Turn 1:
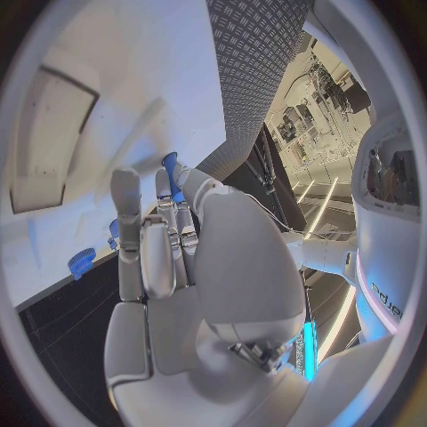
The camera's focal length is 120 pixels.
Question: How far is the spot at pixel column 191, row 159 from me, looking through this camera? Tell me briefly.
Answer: Somewhere near 19.1 centimeters.

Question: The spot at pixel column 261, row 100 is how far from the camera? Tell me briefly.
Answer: The depth is 15.0 centimeters.

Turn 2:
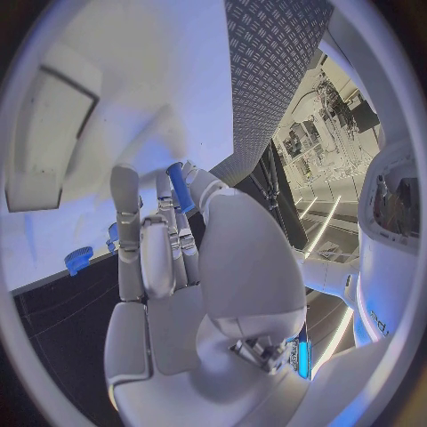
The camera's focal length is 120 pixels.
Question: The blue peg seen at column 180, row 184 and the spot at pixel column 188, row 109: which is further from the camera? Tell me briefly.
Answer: The blue peg seen at column 180, row 184, by depth.

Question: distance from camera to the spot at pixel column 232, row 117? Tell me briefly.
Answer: Looks like 12.0 centimeters.

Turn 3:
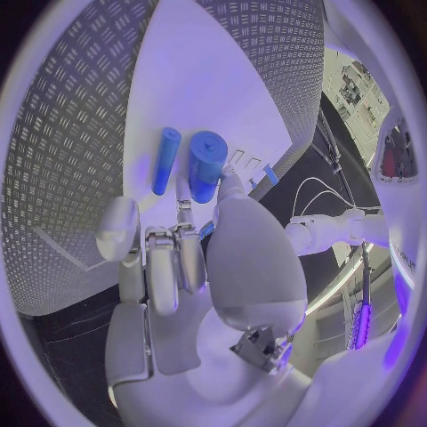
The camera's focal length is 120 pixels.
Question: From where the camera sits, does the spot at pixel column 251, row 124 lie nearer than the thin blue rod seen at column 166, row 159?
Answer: No

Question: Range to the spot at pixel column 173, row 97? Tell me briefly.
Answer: Roughly 6.5 centimeters from the viewpoint.

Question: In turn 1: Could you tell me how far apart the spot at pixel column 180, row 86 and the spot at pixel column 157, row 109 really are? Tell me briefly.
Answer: Straight line: 2.3 centimeters.

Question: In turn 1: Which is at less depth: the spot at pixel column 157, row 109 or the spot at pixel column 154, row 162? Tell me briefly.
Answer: The spot at pixel column 157, row 109 is closest.

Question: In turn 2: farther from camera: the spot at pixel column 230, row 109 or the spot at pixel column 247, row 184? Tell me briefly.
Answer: I'd go with the spot at pixel column 247, row 184.

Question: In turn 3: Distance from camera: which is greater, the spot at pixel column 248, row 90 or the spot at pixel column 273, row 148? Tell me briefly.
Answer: The spot at pixel column 273, row 148, it's more distant.

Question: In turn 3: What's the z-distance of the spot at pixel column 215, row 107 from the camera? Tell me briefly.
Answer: The camera is 9.0 centimeters from the spot at pixel column 215, row 107.

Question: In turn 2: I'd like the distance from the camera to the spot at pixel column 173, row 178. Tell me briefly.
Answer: About 12.4 centimeters from the camera.

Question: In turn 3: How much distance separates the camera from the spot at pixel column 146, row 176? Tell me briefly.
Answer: Depth: 10.3 centimeters.

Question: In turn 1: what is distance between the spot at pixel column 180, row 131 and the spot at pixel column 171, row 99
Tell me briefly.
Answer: 3.9 centimeters

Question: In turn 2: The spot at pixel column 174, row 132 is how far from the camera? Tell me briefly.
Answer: About 9.3 centimeters from the camera.

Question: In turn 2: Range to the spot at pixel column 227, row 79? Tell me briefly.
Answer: Around 7.2 centimeters.

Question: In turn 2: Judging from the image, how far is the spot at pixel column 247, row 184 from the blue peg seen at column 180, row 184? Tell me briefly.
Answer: Approximately 60.2 centimeters.

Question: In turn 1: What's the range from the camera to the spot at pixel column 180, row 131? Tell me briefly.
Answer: 11.5 centimeters, roughly.

